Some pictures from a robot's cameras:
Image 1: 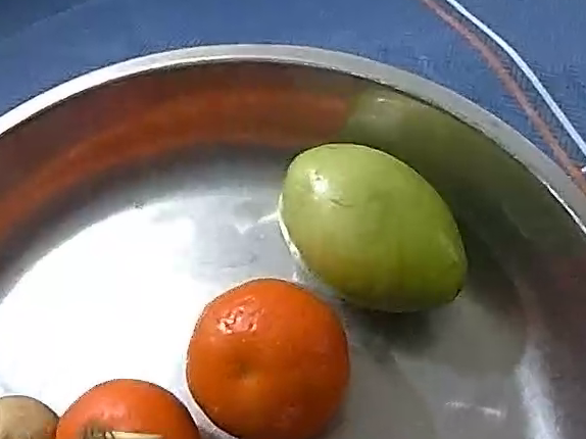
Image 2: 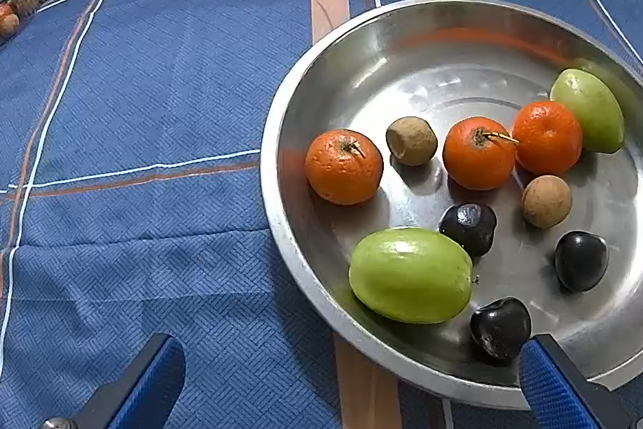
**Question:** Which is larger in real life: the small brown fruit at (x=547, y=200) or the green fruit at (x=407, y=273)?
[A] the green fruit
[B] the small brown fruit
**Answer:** A

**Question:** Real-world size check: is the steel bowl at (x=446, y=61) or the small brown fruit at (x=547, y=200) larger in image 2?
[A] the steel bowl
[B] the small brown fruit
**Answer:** A

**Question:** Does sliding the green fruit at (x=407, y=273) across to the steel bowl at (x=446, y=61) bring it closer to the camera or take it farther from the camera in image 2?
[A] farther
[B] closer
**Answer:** A

